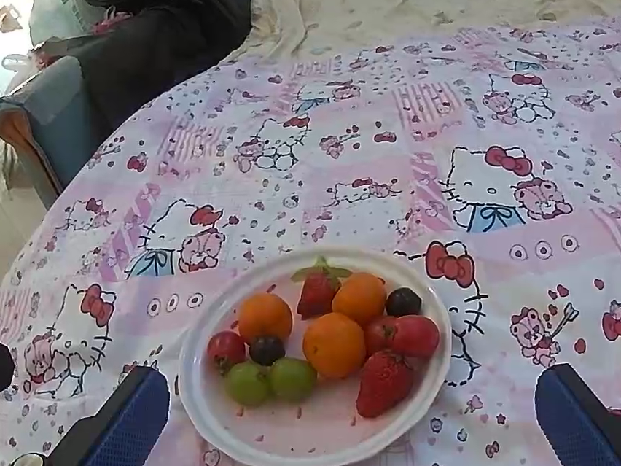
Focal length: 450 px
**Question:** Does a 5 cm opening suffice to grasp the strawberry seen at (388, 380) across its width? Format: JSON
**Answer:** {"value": true}

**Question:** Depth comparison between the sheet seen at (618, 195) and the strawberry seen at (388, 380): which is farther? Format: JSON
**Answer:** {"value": "sheet"}

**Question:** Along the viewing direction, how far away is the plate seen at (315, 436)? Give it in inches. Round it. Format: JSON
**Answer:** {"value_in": 11}

